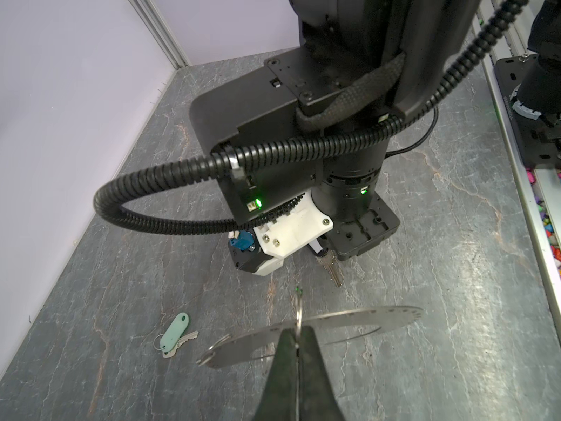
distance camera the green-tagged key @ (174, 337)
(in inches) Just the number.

13.0

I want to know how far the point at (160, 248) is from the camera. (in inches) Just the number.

16.2

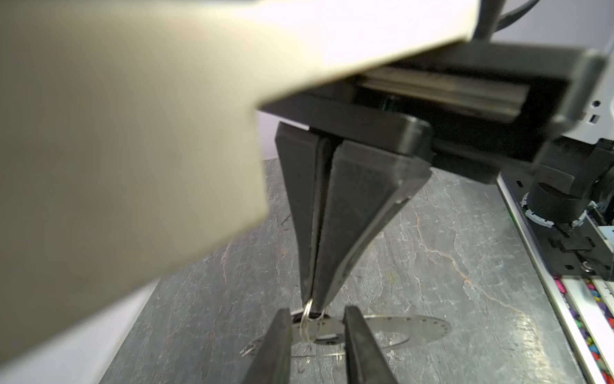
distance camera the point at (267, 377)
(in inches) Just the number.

2.5

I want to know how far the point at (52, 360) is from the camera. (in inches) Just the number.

16.3

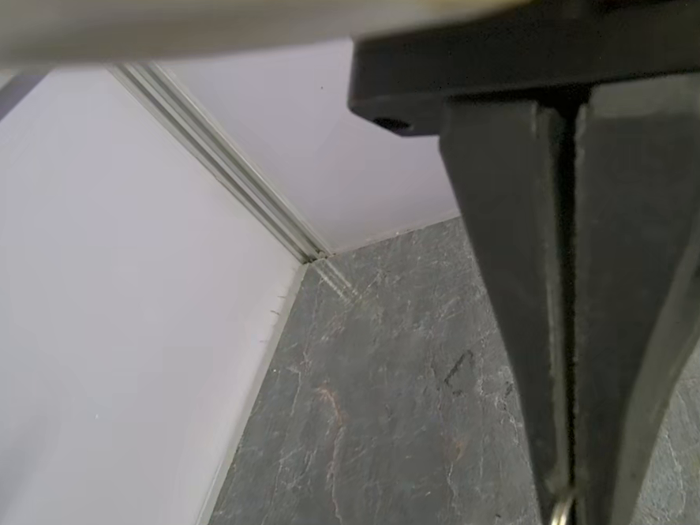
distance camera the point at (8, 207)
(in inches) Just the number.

24.4

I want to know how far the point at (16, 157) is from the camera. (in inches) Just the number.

25.1

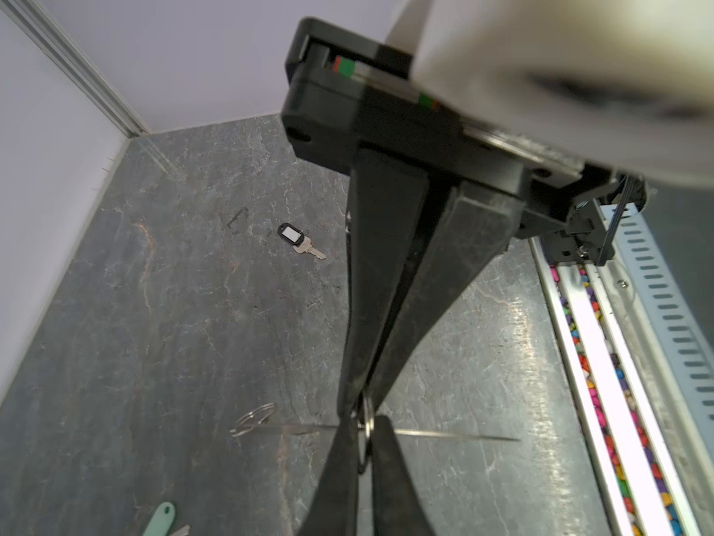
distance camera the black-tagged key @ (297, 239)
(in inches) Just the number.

17.3

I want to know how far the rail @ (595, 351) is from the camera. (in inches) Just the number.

12.4

